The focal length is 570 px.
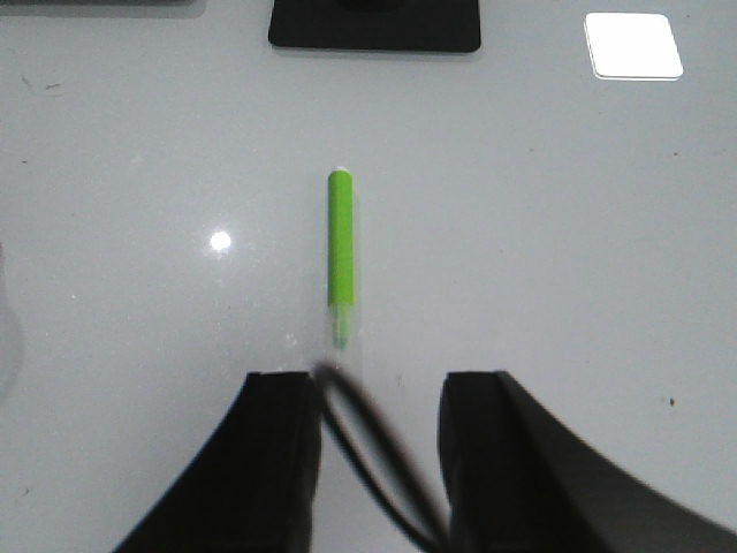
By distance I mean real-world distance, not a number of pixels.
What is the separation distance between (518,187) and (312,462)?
1.039ft

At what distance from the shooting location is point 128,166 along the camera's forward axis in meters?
0.389

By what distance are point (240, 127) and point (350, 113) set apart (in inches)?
3.14

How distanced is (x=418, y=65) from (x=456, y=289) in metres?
0.189

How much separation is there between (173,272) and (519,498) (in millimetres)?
309

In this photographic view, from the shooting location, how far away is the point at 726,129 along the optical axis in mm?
403

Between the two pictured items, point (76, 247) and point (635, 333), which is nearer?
point (635, 333)

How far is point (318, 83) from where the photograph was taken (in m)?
0.424

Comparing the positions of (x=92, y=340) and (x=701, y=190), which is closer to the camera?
(x=92, y=340)

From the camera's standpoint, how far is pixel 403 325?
1.099 feet

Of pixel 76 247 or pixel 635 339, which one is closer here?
pixel 635 339

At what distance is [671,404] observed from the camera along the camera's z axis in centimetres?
31.2

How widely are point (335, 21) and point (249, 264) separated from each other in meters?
0.220

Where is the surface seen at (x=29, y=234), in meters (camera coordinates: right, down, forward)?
(-0.214, -0.018, 0.364)

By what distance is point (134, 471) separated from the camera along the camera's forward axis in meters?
0.298

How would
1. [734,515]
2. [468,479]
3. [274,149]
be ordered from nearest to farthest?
[468,479], [734,515], [274,149]

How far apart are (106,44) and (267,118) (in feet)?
0.489

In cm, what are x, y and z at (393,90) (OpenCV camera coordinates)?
(2.1, -12.8, 42.1)

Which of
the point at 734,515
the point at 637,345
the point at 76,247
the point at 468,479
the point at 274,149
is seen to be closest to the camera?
the point at 468,479

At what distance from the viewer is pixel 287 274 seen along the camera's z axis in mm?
351

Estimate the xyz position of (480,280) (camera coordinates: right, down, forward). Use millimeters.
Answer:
(71, 11, 349)

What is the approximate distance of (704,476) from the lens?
29.6cm

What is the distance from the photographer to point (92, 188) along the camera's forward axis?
1.249 ft
